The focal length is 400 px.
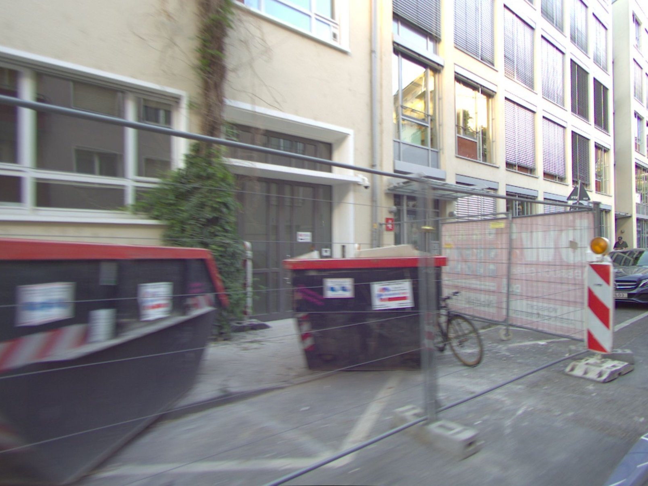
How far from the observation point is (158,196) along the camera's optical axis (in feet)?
21.0

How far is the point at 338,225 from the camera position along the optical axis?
365 inches

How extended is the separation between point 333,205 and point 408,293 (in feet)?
10.0

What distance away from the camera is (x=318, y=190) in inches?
358

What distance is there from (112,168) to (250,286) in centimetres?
561

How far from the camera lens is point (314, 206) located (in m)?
8.95

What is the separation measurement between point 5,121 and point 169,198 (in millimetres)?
6470

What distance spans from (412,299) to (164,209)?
6687mm

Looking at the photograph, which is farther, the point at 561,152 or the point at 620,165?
the point at 620,165

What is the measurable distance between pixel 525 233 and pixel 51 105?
657 centimetres

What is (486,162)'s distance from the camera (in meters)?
12.8

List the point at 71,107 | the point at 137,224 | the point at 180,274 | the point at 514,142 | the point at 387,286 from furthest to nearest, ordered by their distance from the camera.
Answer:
the point at 514,142 → the point at 137,224 → the point at 387,286 → the point at 180,274 → the point at 71,107

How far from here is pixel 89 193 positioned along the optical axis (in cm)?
1017

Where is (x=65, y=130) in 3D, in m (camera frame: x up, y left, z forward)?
(2.69, 6.41, 10.05)

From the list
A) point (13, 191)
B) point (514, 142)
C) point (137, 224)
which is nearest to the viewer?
point (137, 224)

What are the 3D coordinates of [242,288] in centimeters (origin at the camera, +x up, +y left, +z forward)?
(-74, 135, 674)

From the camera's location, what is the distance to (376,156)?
9637mm

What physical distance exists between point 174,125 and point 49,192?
9.97 m

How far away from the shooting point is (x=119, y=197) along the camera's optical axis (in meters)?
10.3

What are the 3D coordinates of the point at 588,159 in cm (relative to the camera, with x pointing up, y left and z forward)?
(390, -1288, 1930)

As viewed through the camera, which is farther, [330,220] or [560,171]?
[560,171]

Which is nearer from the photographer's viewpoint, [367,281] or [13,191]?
[367,281]

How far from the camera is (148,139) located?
28.3 ft
